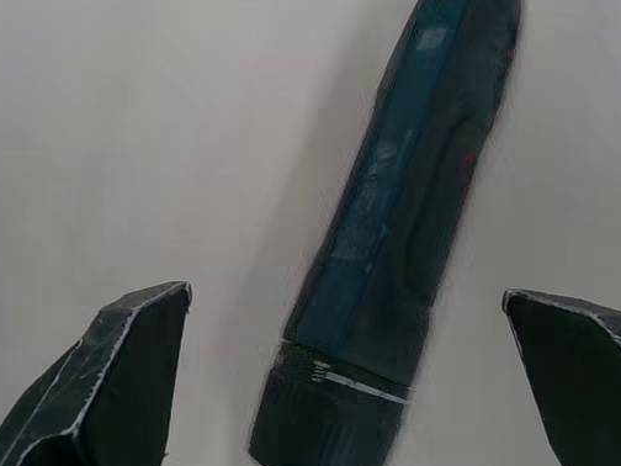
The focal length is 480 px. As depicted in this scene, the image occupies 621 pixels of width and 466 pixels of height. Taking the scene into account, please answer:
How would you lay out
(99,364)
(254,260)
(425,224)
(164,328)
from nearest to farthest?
(99,364), (164,328), (425,224), (254,260)

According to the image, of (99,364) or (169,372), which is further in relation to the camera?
(169,372)

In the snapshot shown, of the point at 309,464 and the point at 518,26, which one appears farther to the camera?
the point at 518,26

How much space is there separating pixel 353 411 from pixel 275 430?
18mm

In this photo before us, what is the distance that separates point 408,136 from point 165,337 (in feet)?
0.249

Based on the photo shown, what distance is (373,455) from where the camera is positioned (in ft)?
0.345

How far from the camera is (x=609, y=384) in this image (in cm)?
7.0

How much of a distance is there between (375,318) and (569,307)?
4.1cm

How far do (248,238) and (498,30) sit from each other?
0.334 ft

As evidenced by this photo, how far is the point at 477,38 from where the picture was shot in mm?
135

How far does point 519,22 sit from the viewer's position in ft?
0.466

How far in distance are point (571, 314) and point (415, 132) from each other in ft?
0.203

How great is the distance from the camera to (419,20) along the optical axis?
0.446 ft

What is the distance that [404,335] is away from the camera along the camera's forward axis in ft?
0.371

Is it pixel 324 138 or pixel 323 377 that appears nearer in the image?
pixel 323 377

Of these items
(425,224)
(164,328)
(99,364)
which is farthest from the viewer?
(425,224)

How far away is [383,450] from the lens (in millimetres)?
109

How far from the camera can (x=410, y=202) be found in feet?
0.393

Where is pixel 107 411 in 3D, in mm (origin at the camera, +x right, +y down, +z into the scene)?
(-27, 24, 63)

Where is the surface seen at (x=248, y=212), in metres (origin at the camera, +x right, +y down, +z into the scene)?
(-0.022, -0.007, 0.175)

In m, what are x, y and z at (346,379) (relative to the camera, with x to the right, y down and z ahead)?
(0.008, 0.032, 0.104)

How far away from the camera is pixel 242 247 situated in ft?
0.558

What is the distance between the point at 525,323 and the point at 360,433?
0.136 ft
